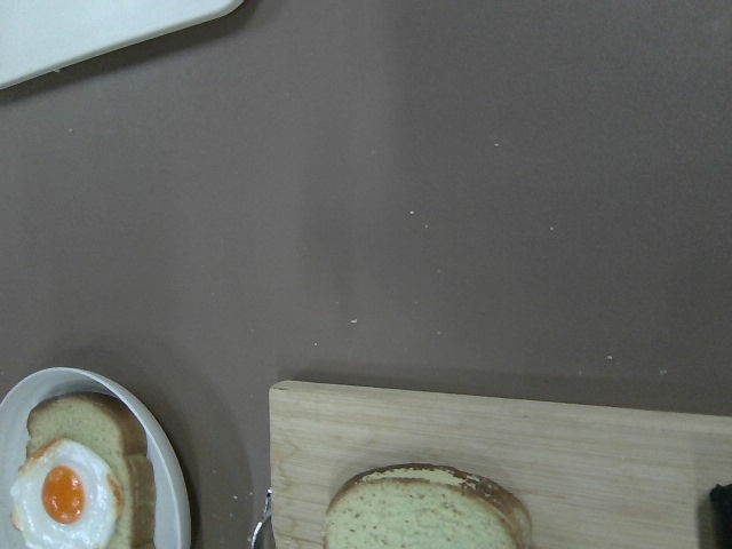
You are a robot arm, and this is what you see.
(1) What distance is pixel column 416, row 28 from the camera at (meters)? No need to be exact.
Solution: Roughly 0.28 meters
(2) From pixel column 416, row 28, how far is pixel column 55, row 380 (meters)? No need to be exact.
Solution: Roughly 0.34 meters
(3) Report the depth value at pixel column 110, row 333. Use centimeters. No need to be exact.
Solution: Roughly 38 centimeters
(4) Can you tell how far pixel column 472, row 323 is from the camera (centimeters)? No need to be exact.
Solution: Roughly 27 centimeters
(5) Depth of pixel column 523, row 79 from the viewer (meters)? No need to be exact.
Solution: Roughly 0.26 meters
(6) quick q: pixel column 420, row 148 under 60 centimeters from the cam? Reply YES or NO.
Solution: YES
